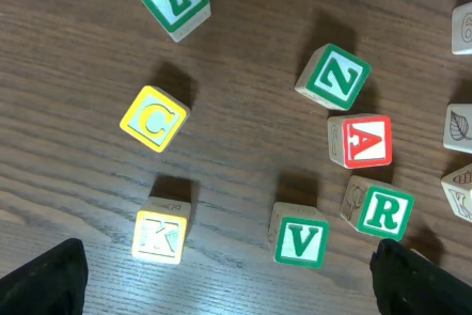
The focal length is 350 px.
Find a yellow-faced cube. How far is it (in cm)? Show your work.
Position in the image: (156, 115)
Opposite edges: (132, 103), (177, 133)
Span in the image = sqrt((177 - 132)^2 + (133 - 103)^2) = 54 px
Actual span ≈ 3.1 cm
Distance = focal length * actual span / span in the image = 350 * 3.1 / 54 = 20.1 cm
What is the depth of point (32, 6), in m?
0.223
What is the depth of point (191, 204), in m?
0.238
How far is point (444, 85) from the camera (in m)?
0.233
